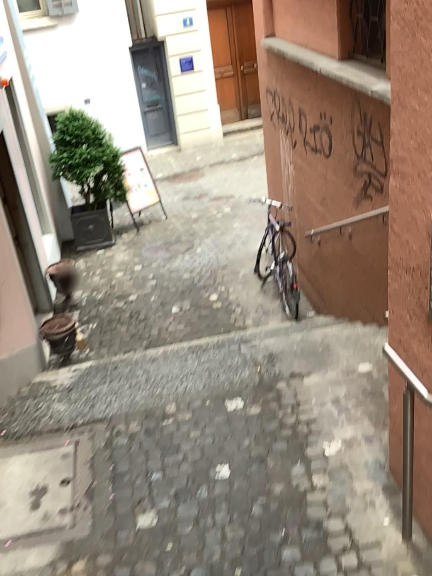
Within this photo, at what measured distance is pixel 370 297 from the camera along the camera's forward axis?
477cm

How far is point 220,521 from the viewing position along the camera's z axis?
3164mm

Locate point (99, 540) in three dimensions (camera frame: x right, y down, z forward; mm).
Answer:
(-556, 1202, 3146)

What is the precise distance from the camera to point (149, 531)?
10.4 ft

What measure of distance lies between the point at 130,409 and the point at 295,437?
1.09 metres

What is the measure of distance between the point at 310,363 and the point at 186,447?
110 cm

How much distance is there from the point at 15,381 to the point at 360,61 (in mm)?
3320

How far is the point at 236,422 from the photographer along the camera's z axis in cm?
390

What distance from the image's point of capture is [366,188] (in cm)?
488

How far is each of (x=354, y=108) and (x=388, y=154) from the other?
2.22 m

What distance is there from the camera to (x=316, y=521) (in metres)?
3.07

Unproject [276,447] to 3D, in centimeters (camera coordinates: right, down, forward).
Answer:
(33, 86, 362)

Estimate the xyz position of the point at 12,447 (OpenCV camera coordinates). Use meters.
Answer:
(-1.21, 0.94, 3.92)

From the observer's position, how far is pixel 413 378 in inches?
98.9

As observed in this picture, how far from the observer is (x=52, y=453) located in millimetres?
3831

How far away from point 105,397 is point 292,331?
4.80 feet

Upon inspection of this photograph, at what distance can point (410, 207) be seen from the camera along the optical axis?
2468mm
